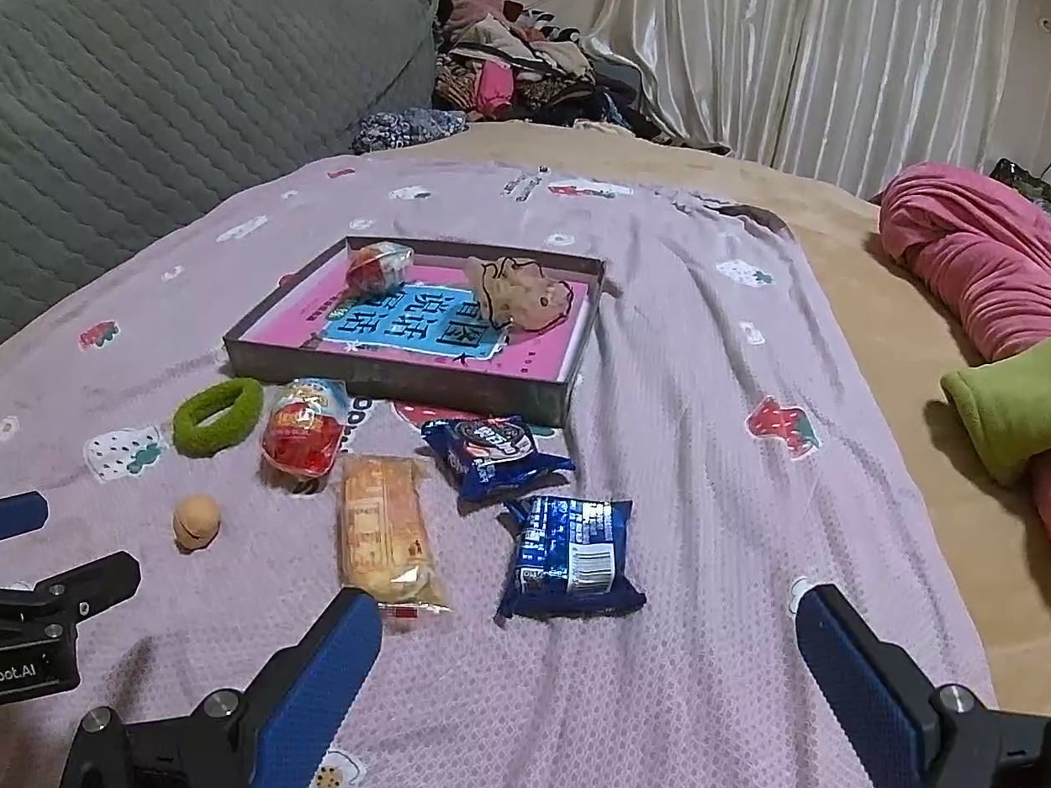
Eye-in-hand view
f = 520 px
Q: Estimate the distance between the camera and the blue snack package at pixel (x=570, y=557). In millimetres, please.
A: 244
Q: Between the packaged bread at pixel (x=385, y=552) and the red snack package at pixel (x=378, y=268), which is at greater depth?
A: red snack package
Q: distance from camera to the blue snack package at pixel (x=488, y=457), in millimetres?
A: 288
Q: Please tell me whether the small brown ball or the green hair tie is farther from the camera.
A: green hair tie
